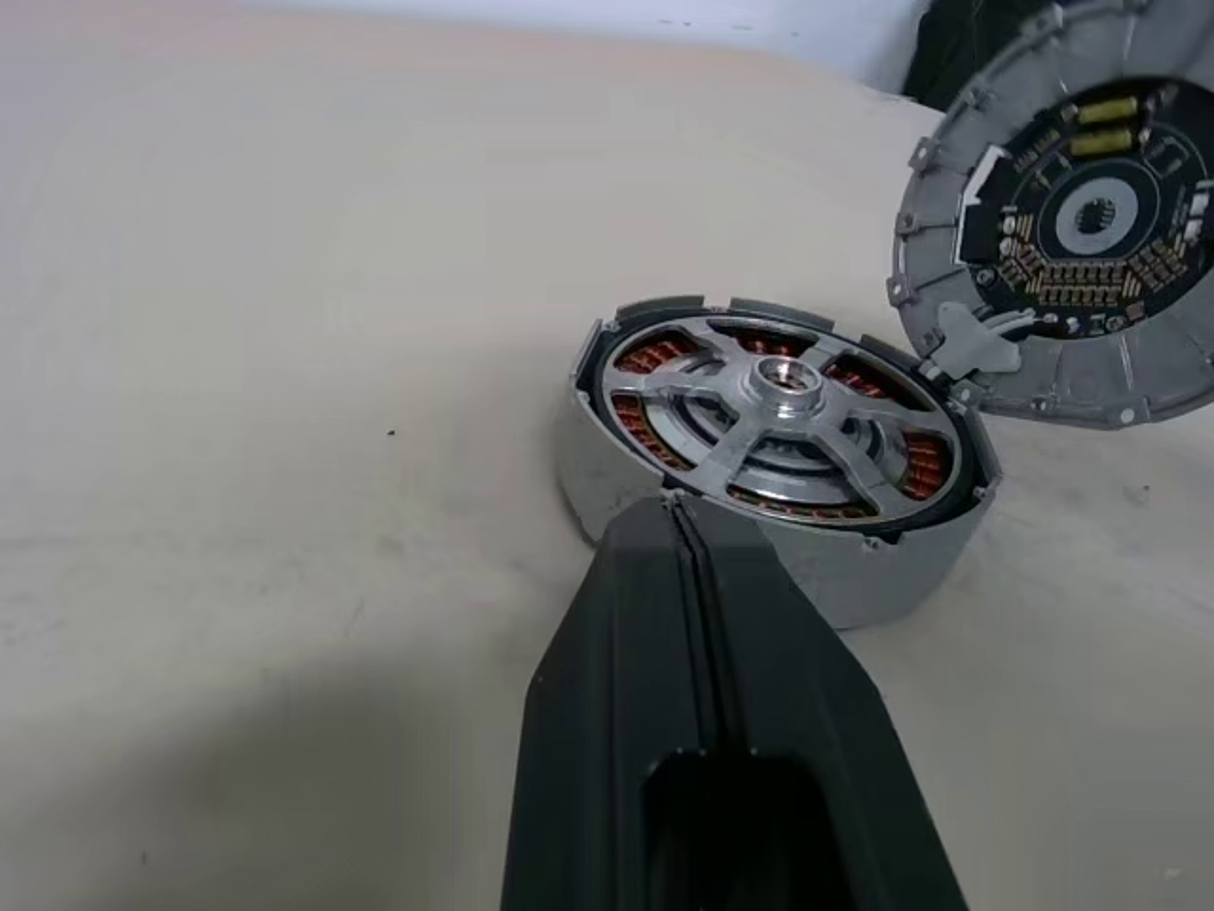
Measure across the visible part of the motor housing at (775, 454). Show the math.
Actual span ≈ 8.6 cm
Endpoints: (571, 384), (978, 525)
Apparent span = √((978 − 571)² + (525 − 384)²) = 431 px
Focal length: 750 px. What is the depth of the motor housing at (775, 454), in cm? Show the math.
Distance = focal length × actual span ÷ apparent span = 750 × 8.6 ÷ 431 = 15.0 cm
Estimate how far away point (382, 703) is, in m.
0.120
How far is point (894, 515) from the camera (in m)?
0.141
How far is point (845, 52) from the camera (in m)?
0.899
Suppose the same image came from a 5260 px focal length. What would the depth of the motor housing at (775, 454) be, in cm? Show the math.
Distance = focal length × actual span ÷ apparent span = 5260 × 8.6 ÷ 431 = 105.0 cm
